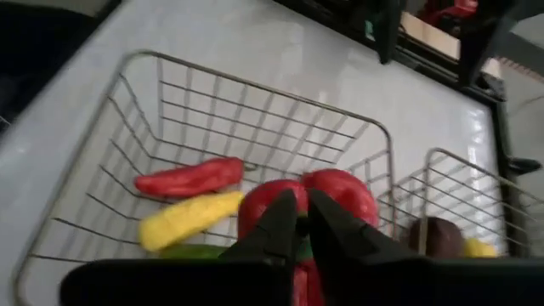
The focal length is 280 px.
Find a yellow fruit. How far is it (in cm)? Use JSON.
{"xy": [188, 217], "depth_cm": 29.8}
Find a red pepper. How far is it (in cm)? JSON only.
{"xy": [189, 181], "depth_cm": 31.6}
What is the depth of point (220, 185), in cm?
33.5
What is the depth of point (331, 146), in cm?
44.6
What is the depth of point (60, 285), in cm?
3.6
